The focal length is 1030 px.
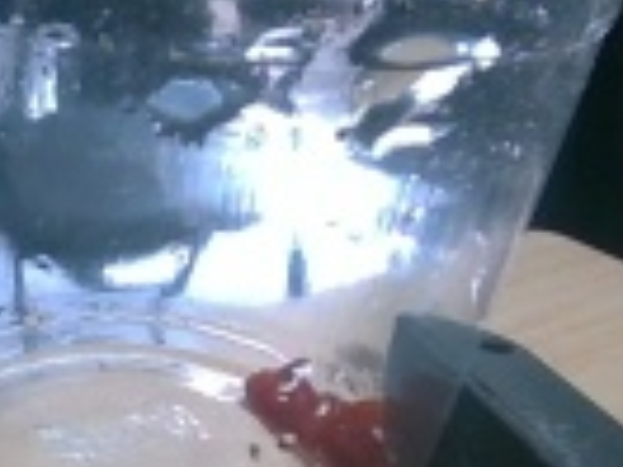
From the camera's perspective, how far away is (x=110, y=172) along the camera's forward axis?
6.6 cm

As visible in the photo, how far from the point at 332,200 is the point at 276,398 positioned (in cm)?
1.6

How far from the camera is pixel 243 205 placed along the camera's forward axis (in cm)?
6.8

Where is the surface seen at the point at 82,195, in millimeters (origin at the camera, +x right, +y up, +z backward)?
(-15, 3, -67)

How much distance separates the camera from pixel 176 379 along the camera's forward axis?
74mm

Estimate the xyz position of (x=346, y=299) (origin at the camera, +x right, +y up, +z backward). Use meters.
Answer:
(0.002, -0.005, -0.074)

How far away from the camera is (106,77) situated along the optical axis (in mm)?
63

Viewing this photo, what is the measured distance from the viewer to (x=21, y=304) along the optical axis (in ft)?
0.23

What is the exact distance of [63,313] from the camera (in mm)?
71

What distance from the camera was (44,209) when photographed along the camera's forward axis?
68mm

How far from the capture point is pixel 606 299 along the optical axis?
0.71 meters

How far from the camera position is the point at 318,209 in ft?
0.23

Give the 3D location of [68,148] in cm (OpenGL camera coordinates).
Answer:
(-1.6, 0.6, -6.6)
